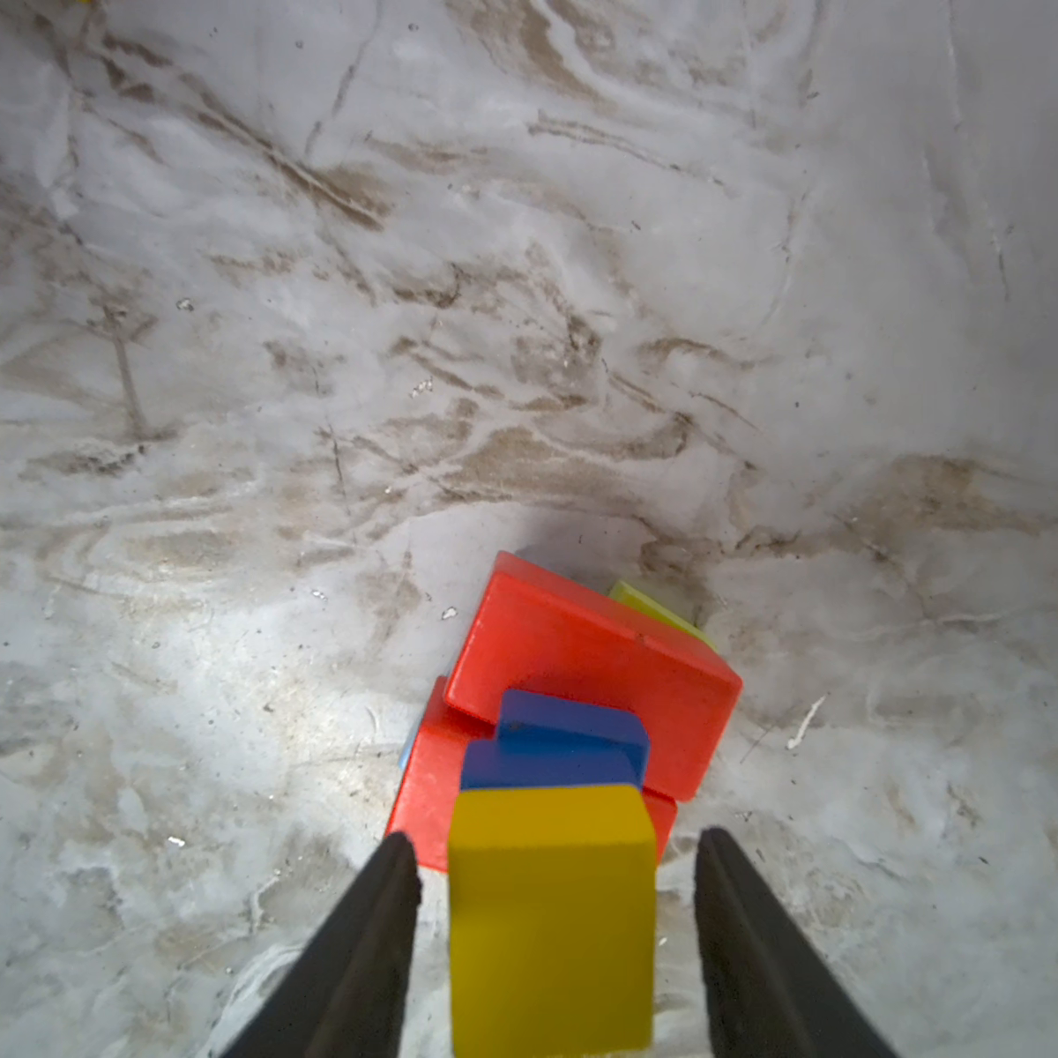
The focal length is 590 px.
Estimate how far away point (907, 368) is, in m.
0.170
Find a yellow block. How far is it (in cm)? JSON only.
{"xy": [549, 853], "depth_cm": 8.1}
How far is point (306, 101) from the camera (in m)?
0.154
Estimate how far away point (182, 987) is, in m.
0.175
